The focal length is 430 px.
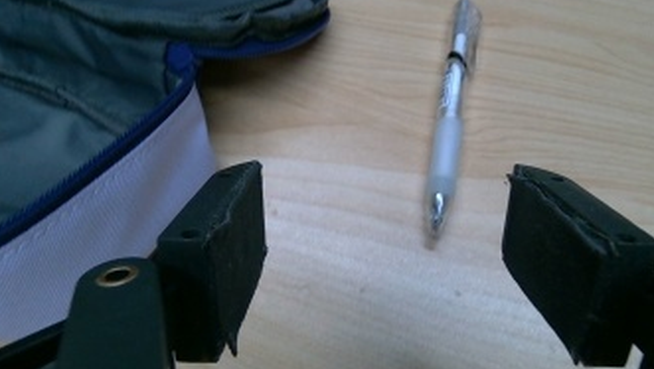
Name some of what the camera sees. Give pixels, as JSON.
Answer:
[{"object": "slim clear plastic pen", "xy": [449, 111]}]

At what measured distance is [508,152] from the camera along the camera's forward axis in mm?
179

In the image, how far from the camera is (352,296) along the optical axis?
150 mm

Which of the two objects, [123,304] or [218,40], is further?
[218,40]

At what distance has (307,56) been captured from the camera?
22.0 centimetres

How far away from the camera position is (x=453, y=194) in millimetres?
159

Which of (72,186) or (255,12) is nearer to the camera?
(72,186)

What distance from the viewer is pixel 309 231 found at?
16.5 cm

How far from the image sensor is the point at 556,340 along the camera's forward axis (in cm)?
13.7

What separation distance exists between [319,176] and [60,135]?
11.4 cm

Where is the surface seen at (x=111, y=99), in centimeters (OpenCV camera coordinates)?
(-9.7, -3.8, 19.8)

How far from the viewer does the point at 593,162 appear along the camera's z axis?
174 millimetres

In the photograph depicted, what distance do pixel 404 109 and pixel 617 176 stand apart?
93 millimetres

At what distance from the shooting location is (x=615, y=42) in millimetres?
214

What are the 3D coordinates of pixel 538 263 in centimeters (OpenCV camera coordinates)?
(4.3, 1.6, 8.5)

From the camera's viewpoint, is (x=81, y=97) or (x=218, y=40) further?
(x=81, y=97)

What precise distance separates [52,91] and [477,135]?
0.19 meters

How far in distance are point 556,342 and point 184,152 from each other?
14.3 centimetres
